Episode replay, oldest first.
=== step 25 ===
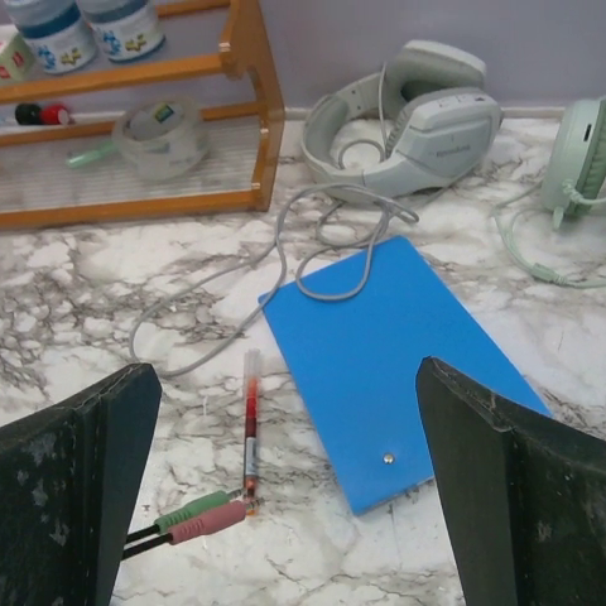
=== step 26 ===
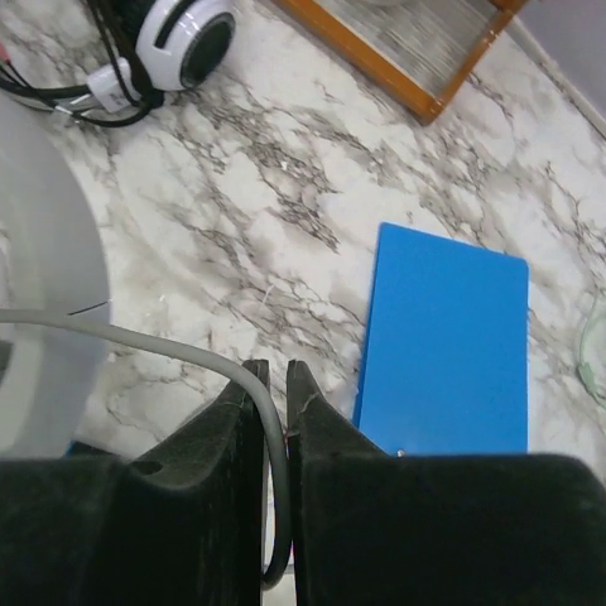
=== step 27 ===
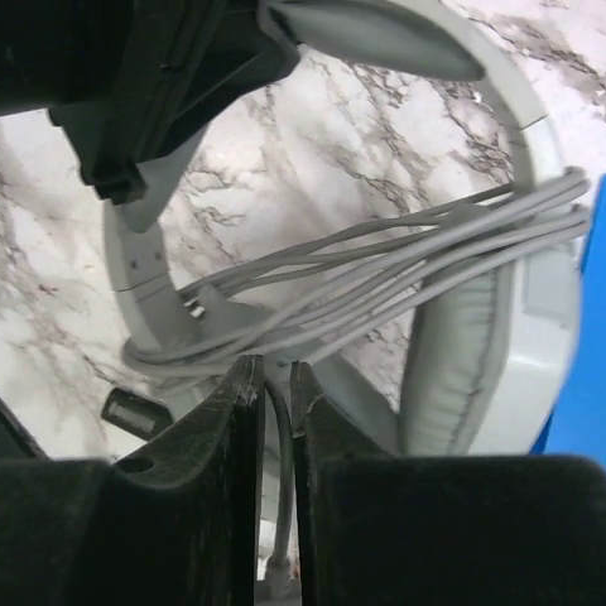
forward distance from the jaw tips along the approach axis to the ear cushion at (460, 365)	0.8 cm
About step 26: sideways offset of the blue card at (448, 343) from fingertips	Right: 14.2 cm
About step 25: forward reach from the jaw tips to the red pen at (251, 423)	11.1 cm
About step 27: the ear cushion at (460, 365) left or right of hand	Right
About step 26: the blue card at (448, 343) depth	45.1 cm
